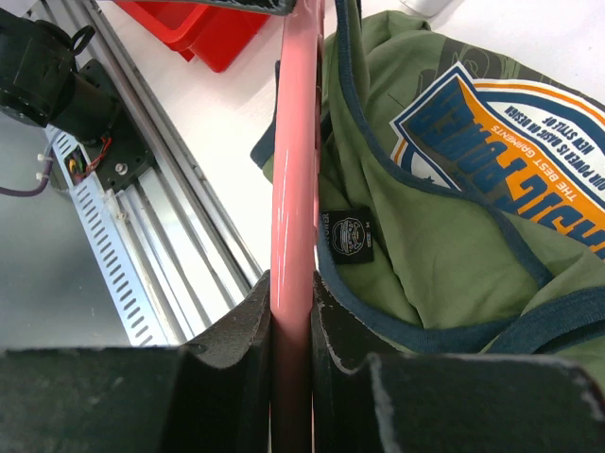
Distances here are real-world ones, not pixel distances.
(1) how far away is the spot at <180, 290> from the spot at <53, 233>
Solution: 20.8 centimeters
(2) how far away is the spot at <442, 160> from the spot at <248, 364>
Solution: 23.0 centimeters
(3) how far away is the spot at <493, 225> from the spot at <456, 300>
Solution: 5.3 centimeters
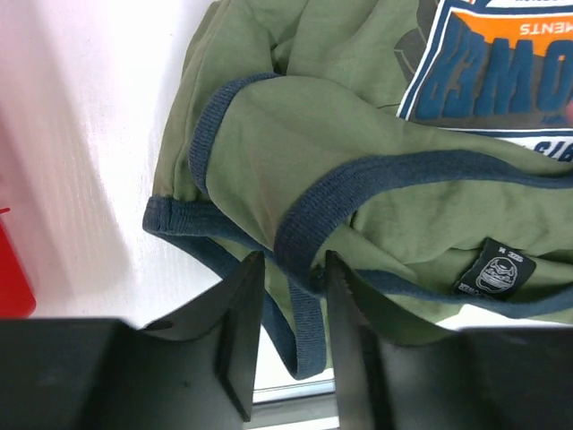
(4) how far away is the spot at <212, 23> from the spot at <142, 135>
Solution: 7.3 centimeters
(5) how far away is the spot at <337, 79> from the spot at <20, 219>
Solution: 18.2 centimeters
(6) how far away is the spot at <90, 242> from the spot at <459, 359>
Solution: 20.8 centimeters
